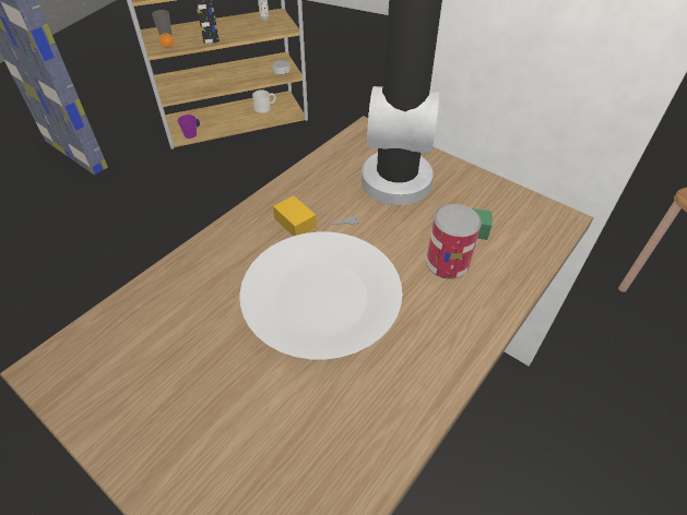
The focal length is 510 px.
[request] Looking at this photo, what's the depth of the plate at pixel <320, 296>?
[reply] roughly 0.829 metres
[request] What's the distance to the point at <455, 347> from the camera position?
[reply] roughly 0.770 metres
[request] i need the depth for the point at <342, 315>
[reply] roughly 0.803 metres
